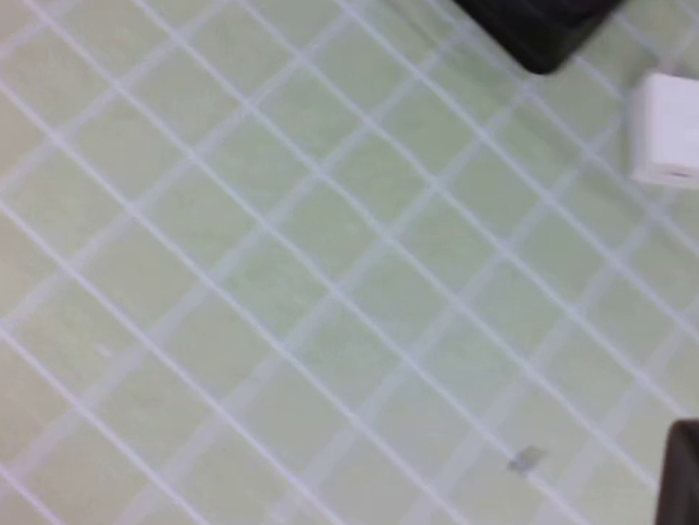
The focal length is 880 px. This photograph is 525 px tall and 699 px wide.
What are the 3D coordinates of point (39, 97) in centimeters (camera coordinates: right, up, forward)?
(-14.8, 7.9, 42.9)

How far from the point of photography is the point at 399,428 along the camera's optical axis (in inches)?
16.68

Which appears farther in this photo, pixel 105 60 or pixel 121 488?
pixel 105 60

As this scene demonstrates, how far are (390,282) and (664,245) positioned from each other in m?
0.158

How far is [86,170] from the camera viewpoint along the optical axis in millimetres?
425

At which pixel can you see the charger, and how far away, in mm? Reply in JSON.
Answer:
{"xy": [679, 129], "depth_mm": 468}

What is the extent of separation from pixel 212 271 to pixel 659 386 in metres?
0.237

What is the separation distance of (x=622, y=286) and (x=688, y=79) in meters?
0.120

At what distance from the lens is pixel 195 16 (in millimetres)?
455

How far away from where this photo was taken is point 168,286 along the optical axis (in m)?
0.420

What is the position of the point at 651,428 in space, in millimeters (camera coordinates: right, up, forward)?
(155, -85, 449)

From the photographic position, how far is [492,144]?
47.3 cm

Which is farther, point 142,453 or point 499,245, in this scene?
point 499,245

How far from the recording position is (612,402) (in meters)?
0.449

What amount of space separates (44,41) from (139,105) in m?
0.054

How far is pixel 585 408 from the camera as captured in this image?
44.5 centimetres

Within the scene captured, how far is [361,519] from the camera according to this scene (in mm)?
409

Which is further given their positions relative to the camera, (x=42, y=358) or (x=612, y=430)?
(x=612, y=430)
